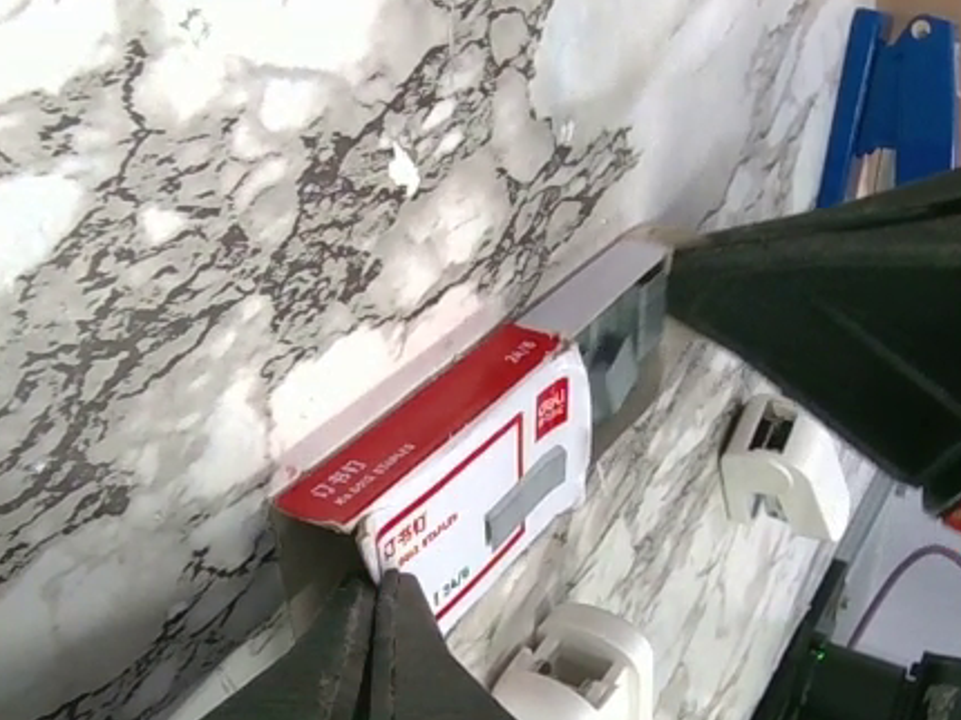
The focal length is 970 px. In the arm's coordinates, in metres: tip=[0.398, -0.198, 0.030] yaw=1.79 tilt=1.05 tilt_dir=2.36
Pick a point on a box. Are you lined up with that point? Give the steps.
Box: pixel (454, 479)
Spot straight below the gripper: (308, 568)
Gap right in the image ≈ 0.016 m
Gap up in the image ≈ 0.014 m
Image right, in the arm's axes = (cos(yaw), sin(yaw)) = (cos(1.79), sin(1.79)) = (-0.217, 0.976)
Image up, in the arm's axes = (-sin(yaw), cos(yaw)) = (-0.976, -0.217)
Move = gap right × image right + gap up × image up = 0.016 × (-0.217, 0.976) + 0.014 × (-0.976, -0.217) = (-0.017, 0.013) m
Goal = tip + move = (0.398, -0.198) + (-0.017, 0.013) = (0.381, -0.185) m
Length of the move = √((-0.017)² + 0.013²) = 0.021 m
Lined up (within 0.02 m)? 0.021 ≥ 0.02, so no
